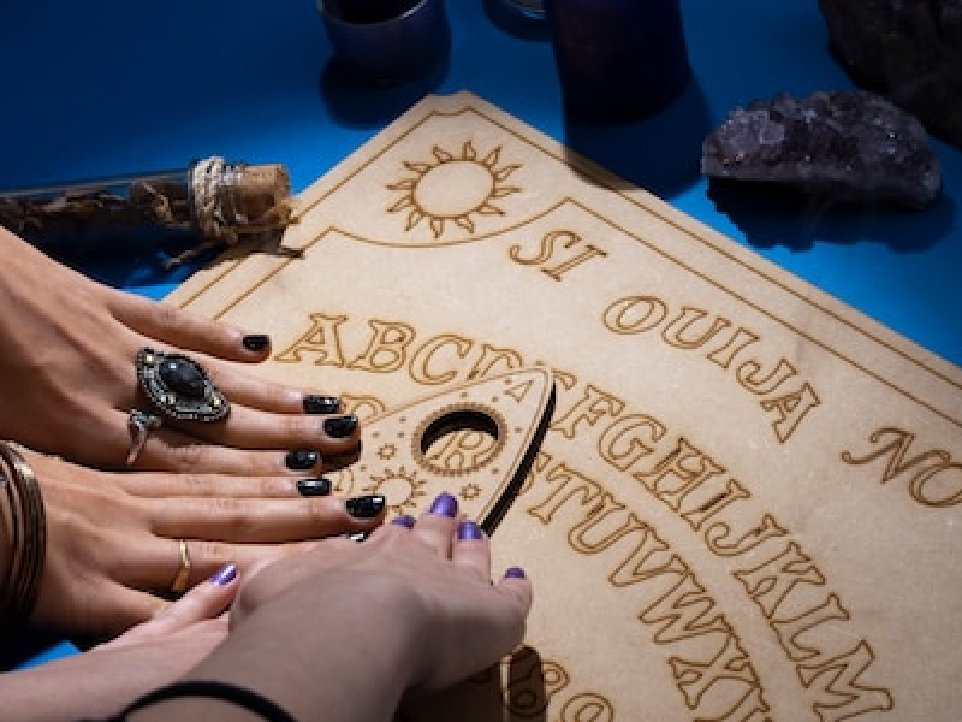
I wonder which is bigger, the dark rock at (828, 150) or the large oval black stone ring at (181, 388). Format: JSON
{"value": "dark rock"}
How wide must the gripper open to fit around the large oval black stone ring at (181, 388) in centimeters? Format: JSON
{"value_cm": 1.9}
